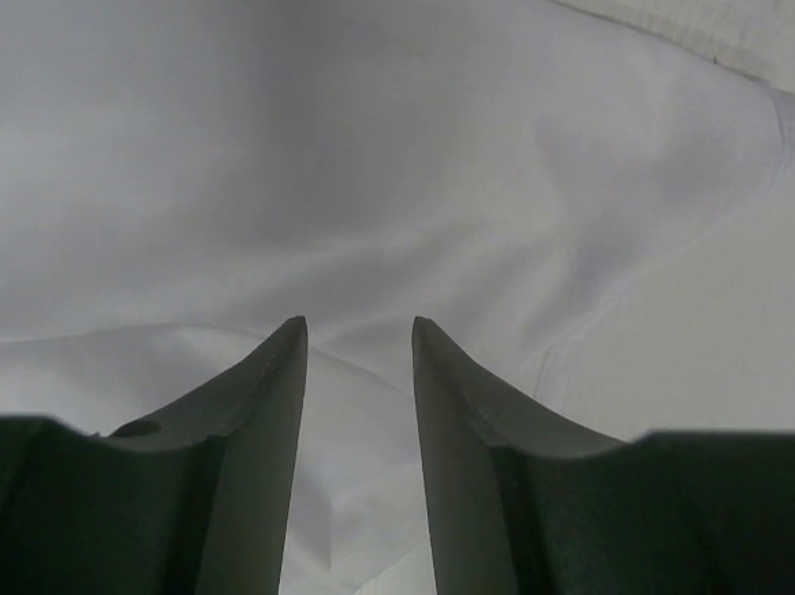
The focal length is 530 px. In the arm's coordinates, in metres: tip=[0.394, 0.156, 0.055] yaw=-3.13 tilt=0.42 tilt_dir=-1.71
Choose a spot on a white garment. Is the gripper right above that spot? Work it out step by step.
White garment: at (191, 143)
Going straight down, the gripper lands at: (348, 272)
Error right in the image ≈ -0.047 m
Error up in the image ≈ 0.046 m
Image right, in the arm's axes = (cos(yaw), sin(yaw)) = (cos(-3.13), sin(-3.13)) = (-1.000, -0.012)
Image up, in the arm's axes = (-sin(yaw), cos(yaw)) = (0.012, -1.000)
Move = error right × image right + error up × image up = -0.047 × (-1.000, -0.012) + 0.046 × (0.012, -1.000) = (0.048, -0.045) m
Goal = tip + move = (0.394, 0.156) + (0.048, -0.045) = (0.442, 0.111) m
Length of the move = √(0.048² + (-0.045)²) = 0.066 m
Lined up (within 0.02 m)? 0.066 ≥ 0.02, so no
